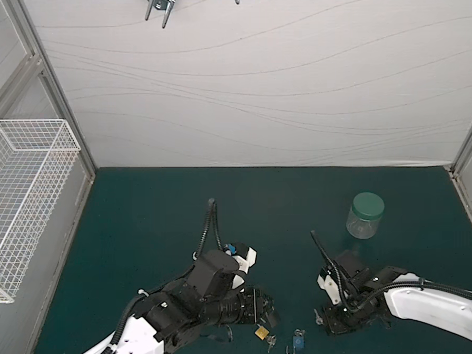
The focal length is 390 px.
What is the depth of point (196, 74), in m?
1.015
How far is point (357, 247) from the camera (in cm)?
111.1
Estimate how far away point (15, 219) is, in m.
0.609
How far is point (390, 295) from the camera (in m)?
0.627
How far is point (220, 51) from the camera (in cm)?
96.0
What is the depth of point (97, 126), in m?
1.136
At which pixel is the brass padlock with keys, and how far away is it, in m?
(261, 332), 0.890 m
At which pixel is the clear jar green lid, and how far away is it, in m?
(367, 207), 1.011 m
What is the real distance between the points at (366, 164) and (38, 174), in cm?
97.6
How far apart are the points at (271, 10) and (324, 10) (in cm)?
12.2
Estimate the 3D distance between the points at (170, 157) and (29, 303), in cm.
55.7
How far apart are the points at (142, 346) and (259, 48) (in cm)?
74.3
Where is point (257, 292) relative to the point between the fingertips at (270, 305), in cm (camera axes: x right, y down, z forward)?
-2.4, -4.6, -9.2
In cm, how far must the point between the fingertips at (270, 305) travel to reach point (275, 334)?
15.8
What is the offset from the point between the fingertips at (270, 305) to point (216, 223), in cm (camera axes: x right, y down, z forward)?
-10.0, -16.7, -6.7
